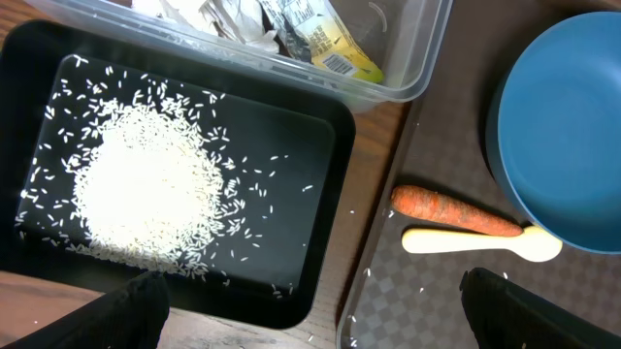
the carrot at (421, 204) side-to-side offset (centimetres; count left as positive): -9.3
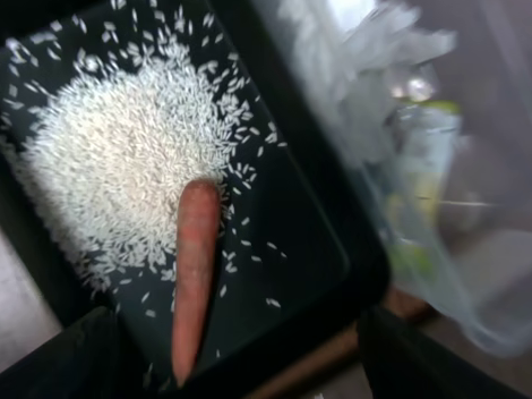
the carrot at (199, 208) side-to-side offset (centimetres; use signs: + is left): 2.2
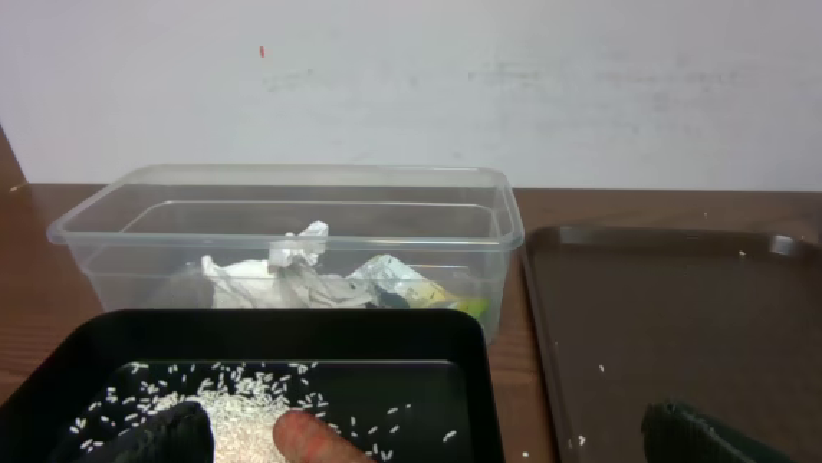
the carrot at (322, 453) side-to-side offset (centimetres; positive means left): 5.4
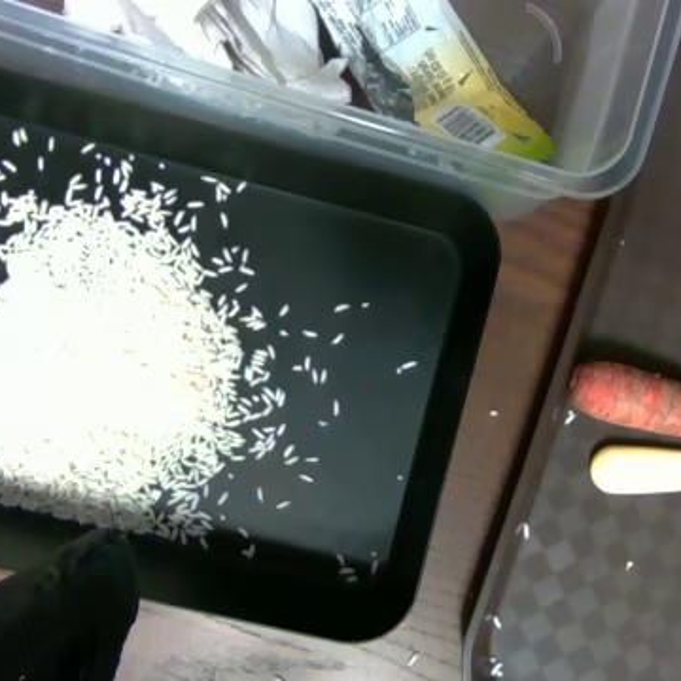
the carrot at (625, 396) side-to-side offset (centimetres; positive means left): -9.1
